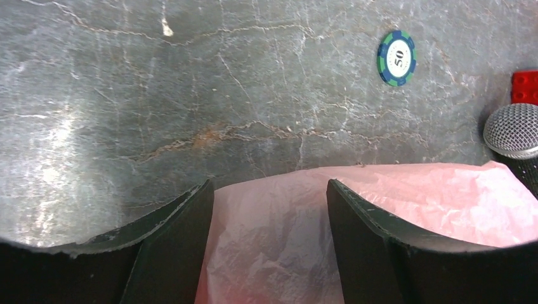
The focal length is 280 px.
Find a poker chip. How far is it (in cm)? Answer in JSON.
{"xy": [396, 53], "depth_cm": 20.1}
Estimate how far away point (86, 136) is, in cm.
12.2
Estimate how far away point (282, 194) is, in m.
0.151
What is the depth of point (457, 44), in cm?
23.8
